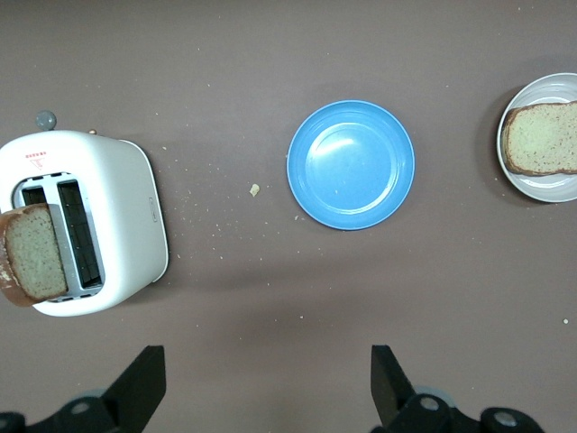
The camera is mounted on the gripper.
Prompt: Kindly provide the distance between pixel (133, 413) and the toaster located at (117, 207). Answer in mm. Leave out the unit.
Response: 348

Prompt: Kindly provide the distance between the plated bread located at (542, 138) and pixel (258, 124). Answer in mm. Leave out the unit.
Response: 445

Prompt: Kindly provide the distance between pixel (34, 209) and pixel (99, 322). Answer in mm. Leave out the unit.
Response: 272

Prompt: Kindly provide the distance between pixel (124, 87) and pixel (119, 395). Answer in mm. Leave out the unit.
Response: 548

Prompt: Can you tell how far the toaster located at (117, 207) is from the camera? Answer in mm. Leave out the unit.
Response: 421

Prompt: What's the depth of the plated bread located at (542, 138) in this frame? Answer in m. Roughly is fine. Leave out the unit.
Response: 0.54

